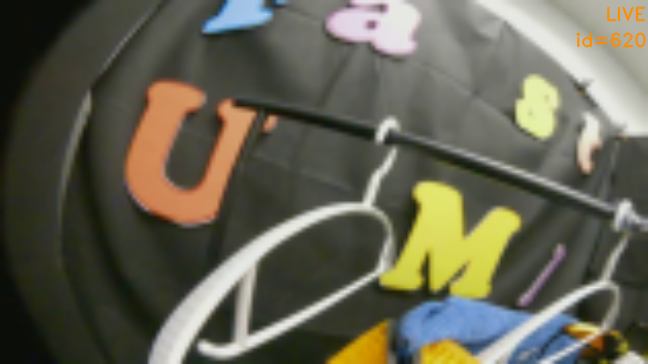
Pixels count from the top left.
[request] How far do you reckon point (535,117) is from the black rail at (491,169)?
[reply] 0.631 m
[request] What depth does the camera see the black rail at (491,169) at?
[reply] 0.168 m
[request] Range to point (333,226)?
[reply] 0.500 m
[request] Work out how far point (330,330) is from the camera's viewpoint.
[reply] 0.504 m
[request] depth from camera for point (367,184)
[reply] 0.507 m
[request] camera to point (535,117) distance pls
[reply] 0.560 m
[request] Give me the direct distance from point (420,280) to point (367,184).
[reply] 0.263 m
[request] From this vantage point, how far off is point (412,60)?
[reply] 0.522 m
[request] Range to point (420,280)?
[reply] 0.511 m
